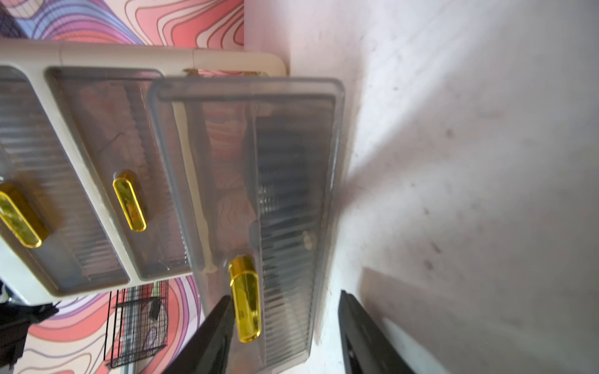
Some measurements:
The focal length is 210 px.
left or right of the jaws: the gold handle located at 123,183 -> Left
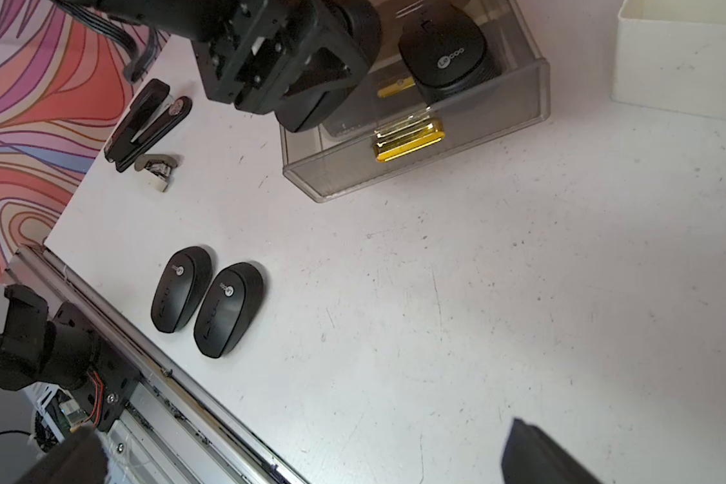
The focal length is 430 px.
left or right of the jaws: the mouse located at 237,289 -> Left
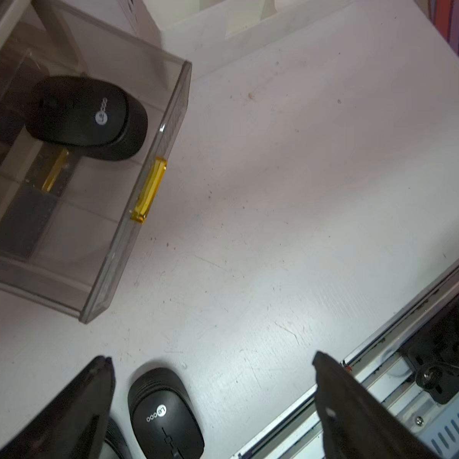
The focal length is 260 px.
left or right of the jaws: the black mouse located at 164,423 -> Left
